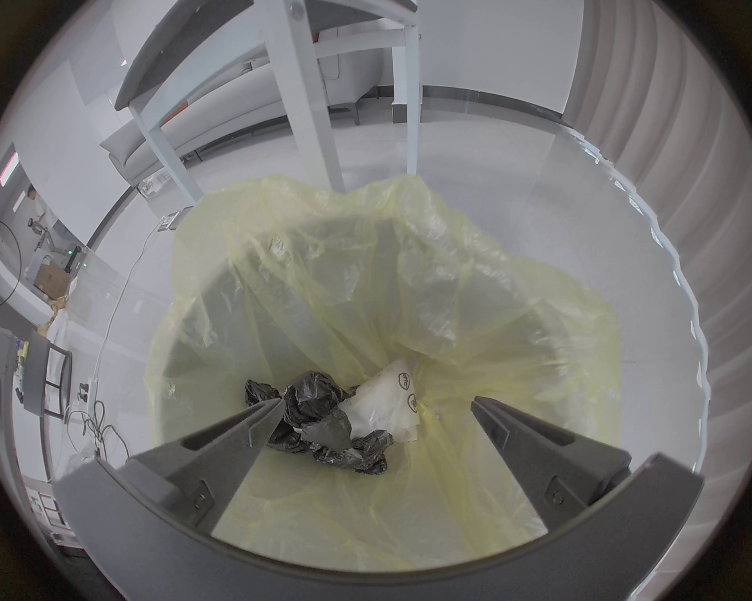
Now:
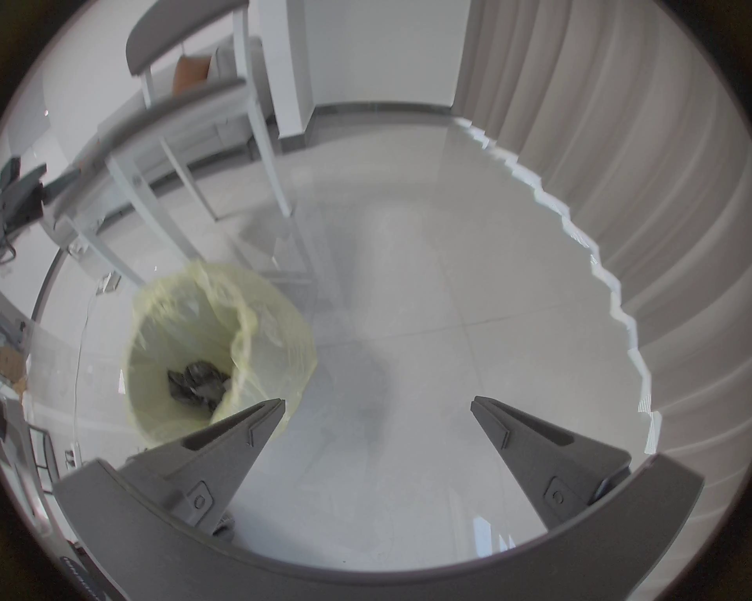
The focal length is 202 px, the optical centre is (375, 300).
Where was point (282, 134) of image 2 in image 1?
[397, 101]
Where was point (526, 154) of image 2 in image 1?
[646, 185]
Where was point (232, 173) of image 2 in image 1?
[334, 133]
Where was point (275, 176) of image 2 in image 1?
[416, 131]
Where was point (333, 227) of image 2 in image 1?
[471, 209]
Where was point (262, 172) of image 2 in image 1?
[372, 136]
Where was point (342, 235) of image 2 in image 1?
[483, 221]
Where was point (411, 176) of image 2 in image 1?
[544, 176]
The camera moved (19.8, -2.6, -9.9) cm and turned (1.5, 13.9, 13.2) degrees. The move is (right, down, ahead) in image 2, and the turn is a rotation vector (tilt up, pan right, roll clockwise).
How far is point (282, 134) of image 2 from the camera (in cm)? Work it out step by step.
Match in image 1: (397, 101)
Lens distortion: too large to triangulate
Estimated depth ≈ 79.8 cm
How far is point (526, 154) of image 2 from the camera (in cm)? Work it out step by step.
Match in image 1: (646, 185)
Lens distortion: too large to triangulate
Estimated depth ≈ 75.6 cm
